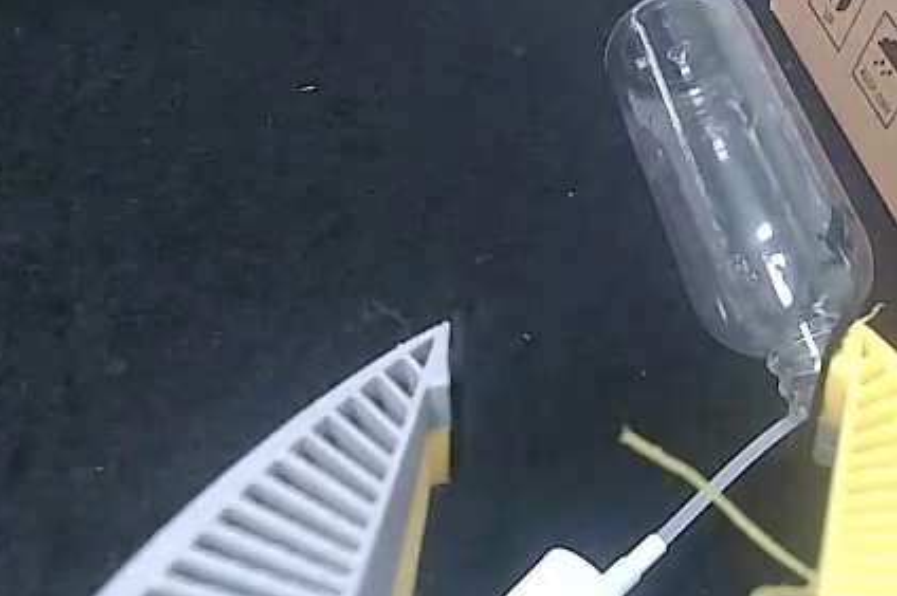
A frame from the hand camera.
Input: How much is the width of the bottle seen at (x=771, y=246)?
Output: about 0.041 metres
Input: In this picture, how far from the camera is the bottle seen at (x=771, y=246)?
Output: about 0.211 metres
